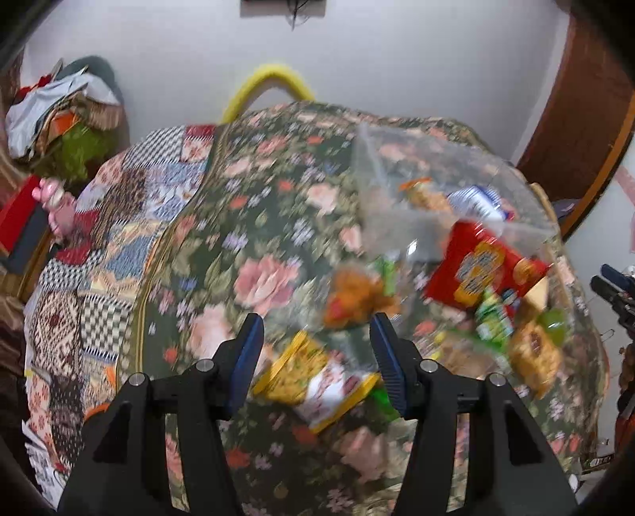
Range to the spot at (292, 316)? 221mm
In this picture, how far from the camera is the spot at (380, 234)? 204mm
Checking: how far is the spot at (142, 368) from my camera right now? 189mm
